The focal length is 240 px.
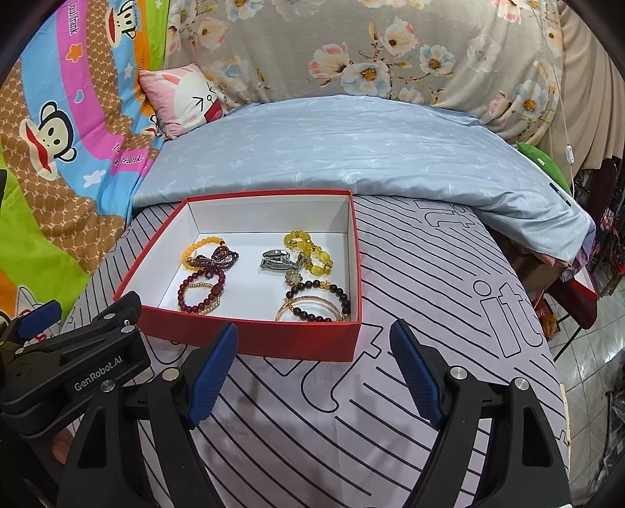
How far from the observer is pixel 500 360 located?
17.6 cm

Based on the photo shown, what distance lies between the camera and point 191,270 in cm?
28.8

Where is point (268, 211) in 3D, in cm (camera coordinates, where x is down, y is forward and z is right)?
(-6.8, 31.0, -5.9)

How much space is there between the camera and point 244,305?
9.77 inches

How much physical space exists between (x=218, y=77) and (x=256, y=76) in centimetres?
18.6

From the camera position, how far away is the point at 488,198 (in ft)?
1.174

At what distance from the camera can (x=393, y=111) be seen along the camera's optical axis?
0.773m

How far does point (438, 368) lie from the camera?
0.070 m

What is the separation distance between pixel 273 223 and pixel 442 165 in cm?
37.1

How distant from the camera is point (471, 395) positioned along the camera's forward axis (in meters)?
0.054

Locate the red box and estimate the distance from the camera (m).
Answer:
(274, 336), 0.172 m

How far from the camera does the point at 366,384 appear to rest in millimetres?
185

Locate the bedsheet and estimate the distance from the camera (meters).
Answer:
(410, 274), 0.266 meters

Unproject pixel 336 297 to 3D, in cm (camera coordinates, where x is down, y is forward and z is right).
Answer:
(3.6, 25.0, 2.4)

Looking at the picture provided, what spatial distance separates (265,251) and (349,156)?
27.2 centimetres

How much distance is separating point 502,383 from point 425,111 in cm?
106.8

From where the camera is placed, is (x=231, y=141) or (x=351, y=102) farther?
(x=351, y=102)

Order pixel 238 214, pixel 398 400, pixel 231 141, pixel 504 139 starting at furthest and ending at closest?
1. pixel 504 139
2. pixel 231 141
3. pixel 238 214
4. pixel 398 400

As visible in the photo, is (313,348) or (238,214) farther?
(238,214)
